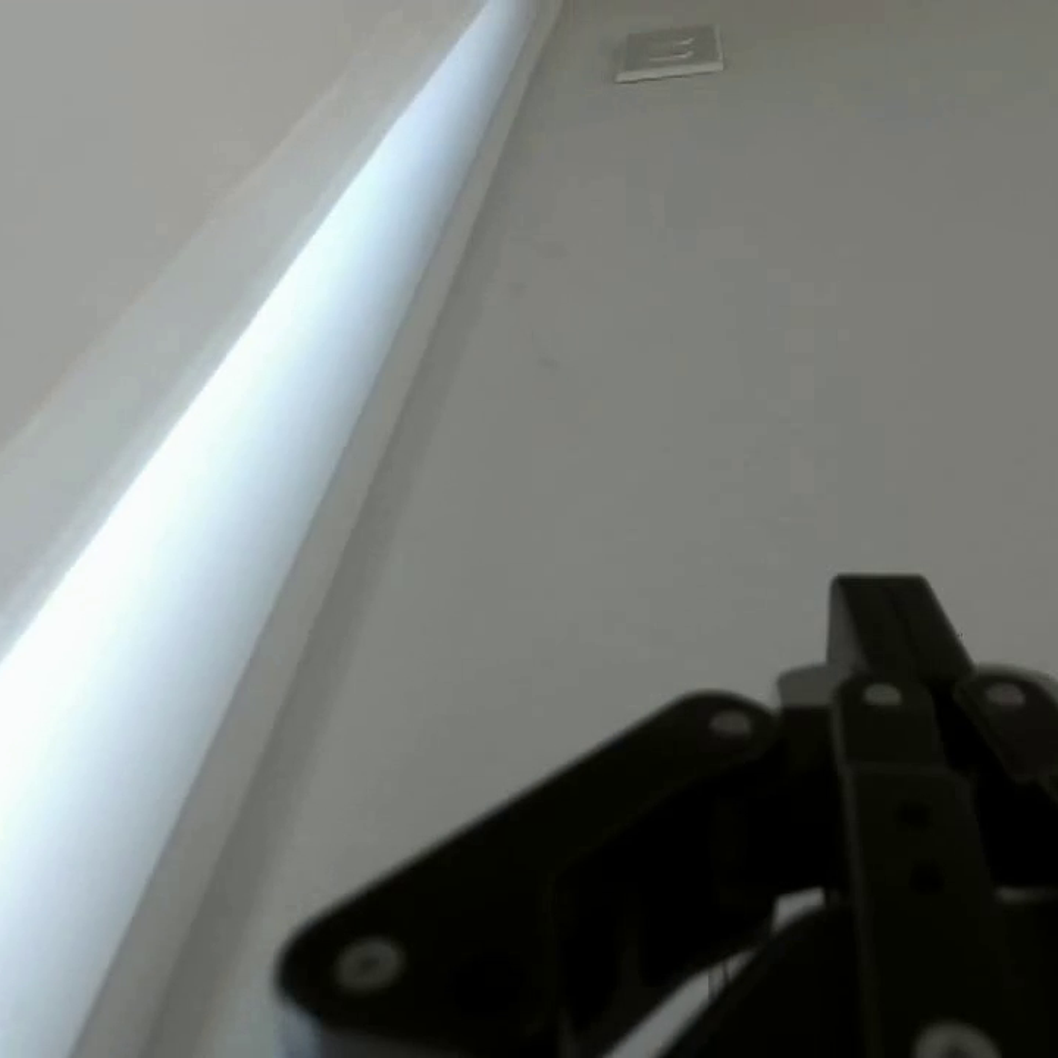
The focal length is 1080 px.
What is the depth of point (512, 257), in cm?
49.9
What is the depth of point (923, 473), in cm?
33.2
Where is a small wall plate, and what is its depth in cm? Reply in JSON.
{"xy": [669, 52], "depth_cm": 76.4}
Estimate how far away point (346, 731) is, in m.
0.282
